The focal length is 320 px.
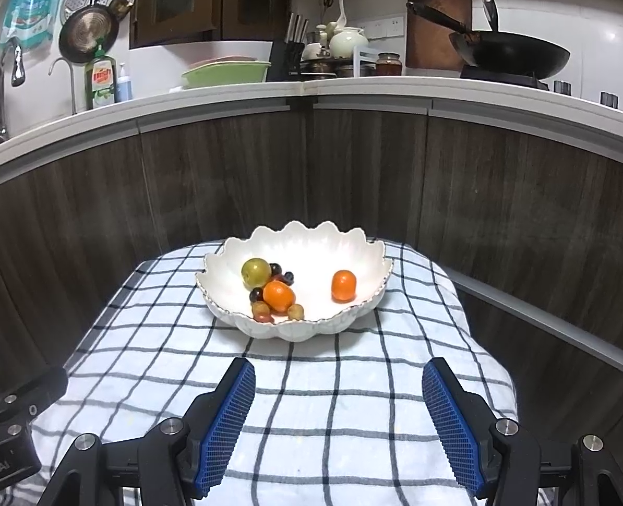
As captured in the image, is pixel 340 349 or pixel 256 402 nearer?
pixel 256 402

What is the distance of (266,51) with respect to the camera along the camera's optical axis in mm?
1210

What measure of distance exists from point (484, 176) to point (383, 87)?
0.274m

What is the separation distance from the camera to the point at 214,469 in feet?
0.227

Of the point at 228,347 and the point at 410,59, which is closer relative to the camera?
the point at 228,347

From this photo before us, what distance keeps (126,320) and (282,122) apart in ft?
2.009

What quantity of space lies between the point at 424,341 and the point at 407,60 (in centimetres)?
111.9

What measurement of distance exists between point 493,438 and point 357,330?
1.184ft

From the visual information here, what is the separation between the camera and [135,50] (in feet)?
2.879

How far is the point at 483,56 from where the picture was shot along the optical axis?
57.1 cm

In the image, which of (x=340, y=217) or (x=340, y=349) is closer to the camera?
(x=340, y=349)

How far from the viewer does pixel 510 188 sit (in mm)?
476

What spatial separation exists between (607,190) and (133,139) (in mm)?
875

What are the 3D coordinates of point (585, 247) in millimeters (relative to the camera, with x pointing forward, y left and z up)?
(388, -447, 19)

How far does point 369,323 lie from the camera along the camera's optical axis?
1.415ft

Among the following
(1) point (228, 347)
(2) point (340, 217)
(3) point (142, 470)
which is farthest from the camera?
(2) point (340, 217)

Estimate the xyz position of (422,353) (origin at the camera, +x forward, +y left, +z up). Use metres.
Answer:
(0.363, -0.135, -0.122)

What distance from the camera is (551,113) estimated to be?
0.353 m

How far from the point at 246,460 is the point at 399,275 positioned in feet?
1.259

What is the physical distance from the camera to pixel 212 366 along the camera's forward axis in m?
0.370

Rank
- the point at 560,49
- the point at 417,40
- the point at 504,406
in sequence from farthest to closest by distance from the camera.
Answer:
the point at 417,40 > the point at 560,49 > the point at 504,406

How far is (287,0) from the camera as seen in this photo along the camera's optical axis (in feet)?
3.991

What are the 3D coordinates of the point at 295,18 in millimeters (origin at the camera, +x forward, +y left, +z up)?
(1040, 87, 943)
